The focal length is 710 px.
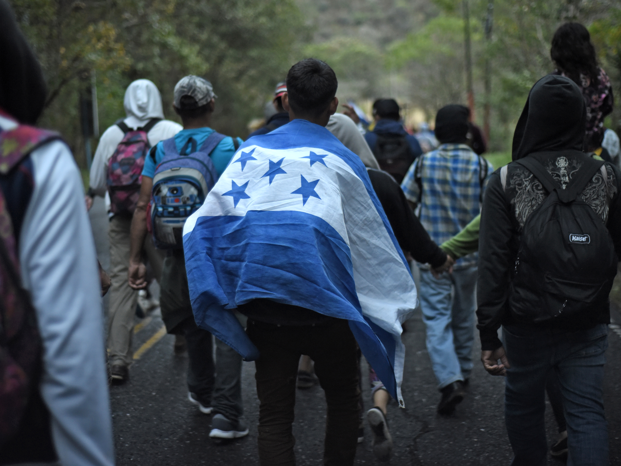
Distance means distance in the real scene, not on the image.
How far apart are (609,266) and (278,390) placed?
4.41 feet

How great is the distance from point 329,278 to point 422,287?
2.27m

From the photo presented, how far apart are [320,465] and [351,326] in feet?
4.78

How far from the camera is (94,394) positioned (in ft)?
4.87

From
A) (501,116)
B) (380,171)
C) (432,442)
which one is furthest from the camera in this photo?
(501,116)

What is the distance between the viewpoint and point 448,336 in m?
4.59

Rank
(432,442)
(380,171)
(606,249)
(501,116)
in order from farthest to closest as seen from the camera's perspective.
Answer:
(501,116) → (432,442) → (380,171) → (606,249)

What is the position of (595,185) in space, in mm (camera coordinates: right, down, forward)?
(1080, -179, 2694)

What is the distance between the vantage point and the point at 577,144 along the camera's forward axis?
2.83 m

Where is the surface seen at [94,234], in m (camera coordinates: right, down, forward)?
(-3.95, 0.03, 12.88)

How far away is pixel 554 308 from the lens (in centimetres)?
262

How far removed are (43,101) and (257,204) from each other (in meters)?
1.06

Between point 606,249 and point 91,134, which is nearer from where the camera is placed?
point 606,249

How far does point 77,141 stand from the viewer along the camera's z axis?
26.7m

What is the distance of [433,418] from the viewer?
4412mm

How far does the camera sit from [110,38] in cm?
1589

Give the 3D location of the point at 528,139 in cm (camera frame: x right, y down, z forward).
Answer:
(88, -38, 286)

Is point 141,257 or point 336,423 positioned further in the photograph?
point 141,257

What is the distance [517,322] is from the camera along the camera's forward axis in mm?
2795

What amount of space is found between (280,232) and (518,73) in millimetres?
27974

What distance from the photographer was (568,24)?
4.50 metres

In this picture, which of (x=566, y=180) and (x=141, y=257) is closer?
(x=566, y=180)

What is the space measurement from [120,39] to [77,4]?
3992 mm
